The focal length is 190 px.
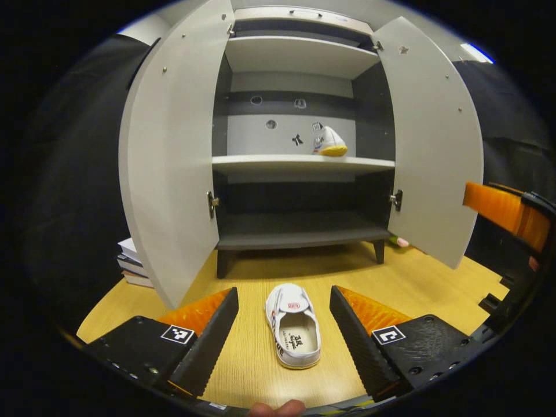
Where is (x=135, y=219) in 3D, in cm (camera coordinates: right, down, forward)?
(-13.3, 1.1, 13.3)

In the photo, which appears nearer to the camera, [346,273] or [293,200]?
[346,273]

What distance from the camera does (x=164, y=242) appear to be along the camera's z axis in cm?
18.1

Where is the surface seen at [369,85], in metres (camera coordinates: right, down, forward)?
(0.293, -0.473, 0.430)

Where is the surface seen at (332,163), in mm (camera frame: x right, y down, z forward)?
(119, -114, 382)

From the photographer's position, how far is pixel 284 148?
2.024 feet

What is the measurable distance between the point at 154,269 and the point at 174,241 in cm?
6.0

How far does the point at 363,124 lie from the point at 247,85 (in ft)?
1.48

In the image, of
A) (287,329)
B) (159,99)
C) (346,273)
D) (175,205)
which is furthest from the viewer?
(346,273)

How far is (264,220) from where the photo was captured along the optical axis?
529 millimetres

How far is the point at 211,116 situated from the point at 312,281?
1.589ft

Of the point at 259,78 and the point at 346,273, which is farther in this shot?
the point at 259,78

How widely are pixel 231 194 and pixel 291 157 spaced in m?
0.32

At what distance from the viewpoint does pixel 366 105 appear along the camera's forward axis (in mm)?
485

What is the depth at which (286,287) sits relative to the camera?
34.3cm

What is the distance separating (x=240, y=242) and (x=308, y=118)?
0.53 metres

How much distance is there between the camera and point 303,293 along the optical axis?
0.32m

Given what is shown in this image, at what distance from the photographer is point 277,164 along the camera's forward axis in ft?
1.34

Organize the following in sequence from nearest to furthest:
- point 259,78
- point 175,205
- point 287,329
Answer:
point 175,205
point 287,329
point 259,78

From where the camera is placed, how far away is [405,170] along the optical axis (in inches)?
13.65

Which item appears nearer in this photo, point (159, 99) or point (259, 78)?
point (159, 99)

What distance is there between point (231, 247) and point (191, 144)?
0.812 feet

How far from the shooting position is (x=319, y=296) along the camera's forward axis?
35.4 cm
